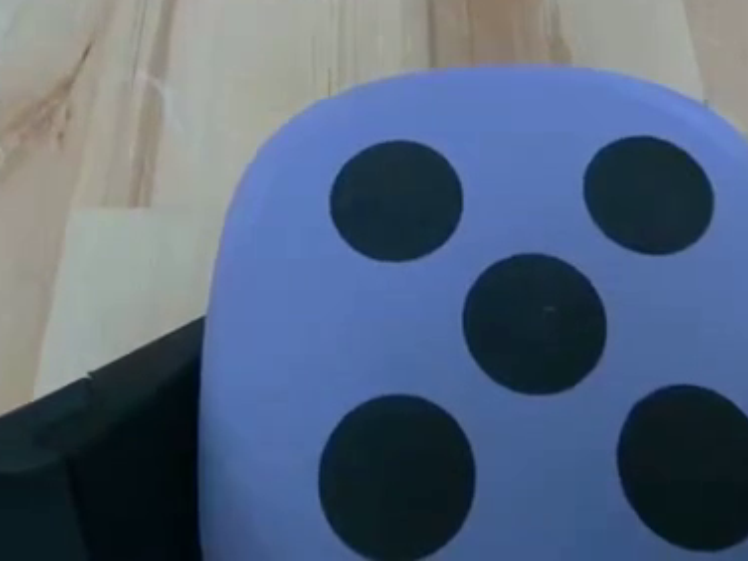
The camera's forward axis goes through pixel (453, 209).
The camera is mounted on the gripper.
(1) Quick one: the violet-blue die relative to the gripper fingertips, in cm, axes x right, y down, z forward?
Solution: [-0.2, -0.5, -3.8]
